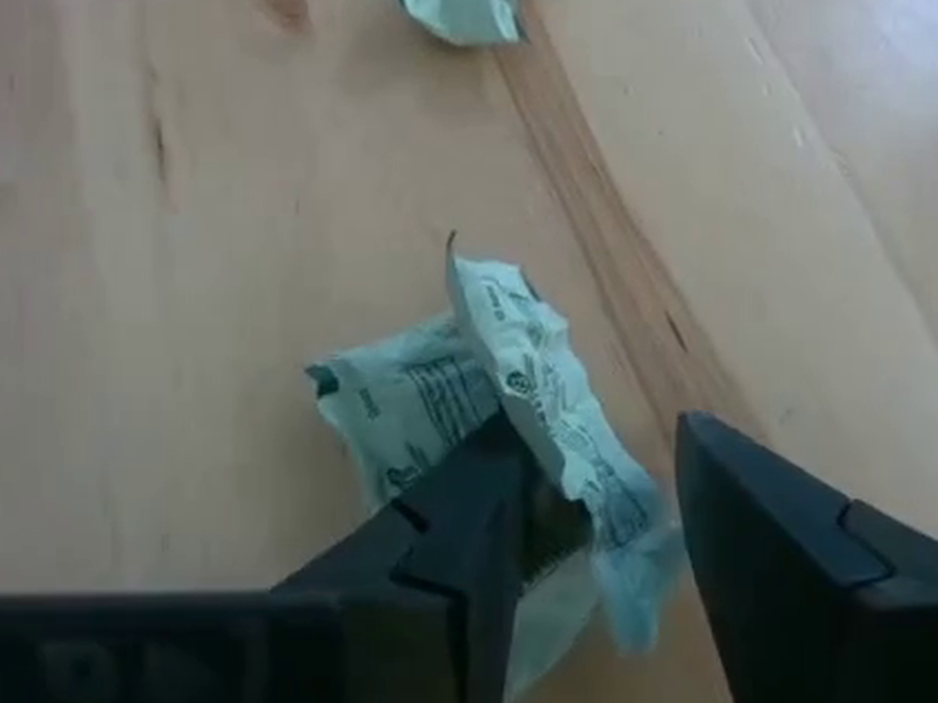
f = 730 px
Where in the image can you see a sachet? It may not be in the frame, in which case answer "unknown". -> (486, 411)
